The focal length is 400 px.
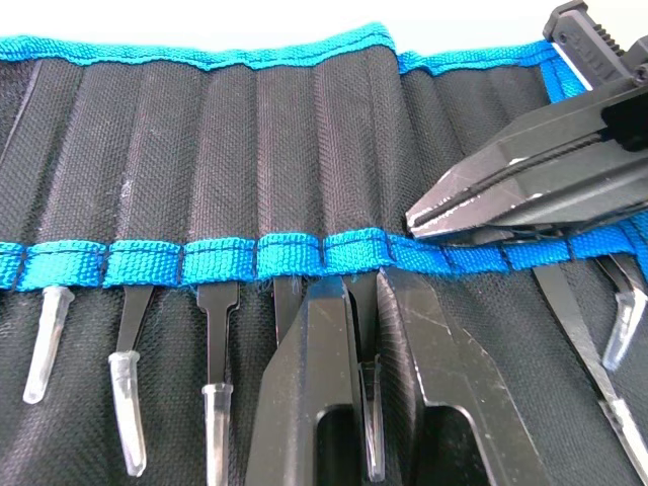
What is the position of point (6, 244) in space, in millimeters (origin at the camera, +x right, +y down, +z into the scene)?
(-75, 1, 93)

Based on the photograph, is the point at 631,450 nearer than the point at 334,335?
No

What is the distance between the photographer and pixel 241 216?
0.347 ft

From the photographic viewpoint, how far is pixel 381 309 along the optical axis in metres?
0.09

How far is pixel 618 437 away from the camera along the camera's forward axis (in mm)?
93

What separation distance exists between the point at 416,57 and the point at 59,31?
0.401 feet

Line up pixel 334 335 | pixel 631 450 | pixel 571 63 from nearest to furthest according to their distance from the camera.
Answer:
1. pixel 334 335
2. pixel 631 450
3. pixel 571 63

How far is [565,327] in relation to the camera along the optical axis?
0.10 meters

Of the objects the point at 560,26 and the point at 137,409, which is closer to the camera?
the point at 137,409

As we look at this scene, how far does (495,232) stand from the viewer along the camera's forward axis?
9.8cm

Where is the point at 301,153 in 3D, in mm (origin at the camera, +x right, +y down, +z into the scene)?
(-7, -25, 115)

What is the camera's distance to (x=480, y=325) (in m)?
0.10

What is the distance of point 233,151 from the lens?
0.12 meters

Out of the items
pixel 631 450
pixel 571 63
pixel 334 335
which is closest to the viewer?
pixel 334 335

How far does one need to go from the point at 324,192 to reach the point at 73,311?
0.223ft

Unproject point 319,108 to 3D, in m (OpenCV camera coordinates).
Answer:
(-0.001, -0.041, 0.123)

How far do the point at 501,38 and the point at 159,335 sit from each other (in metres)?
0.16

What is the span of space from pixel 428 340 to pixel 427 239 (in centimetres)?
3.9

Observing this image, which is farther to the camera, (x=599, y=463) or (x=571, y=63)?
(x=571, y=63)

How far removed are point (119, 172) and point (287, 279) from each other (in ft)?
0.18

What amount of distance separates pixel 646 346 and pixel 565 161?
0.164 ft

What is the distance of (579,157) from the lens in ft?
0.31

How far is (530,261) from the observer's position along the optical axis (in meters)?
0.11
